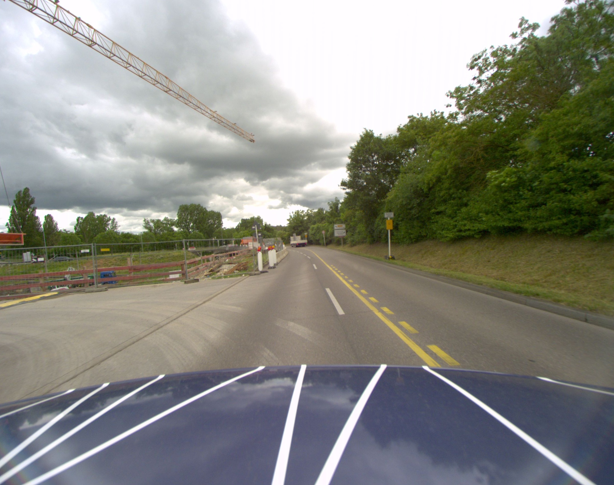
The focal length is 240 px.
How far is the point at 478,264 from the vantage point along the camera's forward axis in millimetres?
8953

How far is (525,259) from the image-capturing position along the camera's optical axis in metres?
7.50

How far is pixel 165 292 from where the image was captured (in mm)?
9446

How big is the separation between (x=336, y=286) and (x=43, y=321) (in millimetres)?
8552

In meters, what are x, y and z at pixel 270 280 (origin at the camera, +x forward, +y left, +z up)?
(11.43, 1.78, -1.84)

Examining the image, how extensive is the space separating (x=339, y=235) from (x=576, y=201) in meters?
30.5

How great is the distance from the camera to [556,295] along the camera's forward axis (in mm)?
5646

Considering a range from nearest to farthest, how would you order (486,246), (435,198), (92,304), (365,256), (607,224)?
(607,224)
(92,304)
(486,246)
(435,198)
(365,256)

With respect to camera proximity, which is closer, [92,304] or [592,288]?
[592,288]

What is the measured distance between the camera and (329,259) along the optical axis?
808 inches

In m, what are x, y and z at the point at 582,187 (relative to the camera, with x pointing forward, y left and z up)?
(6.01, -6.90, 1.35)

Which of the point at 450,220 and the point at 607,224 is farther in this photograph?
the point at 450,220

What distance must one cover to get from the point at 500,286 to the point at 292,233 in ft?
215

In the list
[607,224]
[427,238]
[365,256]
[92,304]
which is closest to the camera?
[607,224]

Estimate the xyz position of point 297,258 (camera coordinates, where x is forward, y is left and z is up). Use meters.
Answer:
(24.18, 1.00, -1.69)

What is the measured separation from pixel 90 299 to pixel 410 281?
39.3ft

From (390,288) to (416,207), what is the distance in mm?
9204

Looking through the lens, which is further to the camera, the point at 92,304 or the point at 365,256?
the point at 365,256

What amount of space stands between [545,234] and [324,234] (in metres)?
40.1

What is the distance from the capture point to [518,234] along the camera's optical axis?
28.4ft

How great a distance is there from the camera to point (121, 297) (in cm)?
893

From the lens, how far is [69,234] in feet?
260

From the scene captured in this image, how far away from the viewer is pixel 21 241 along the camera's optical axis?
21.4 m
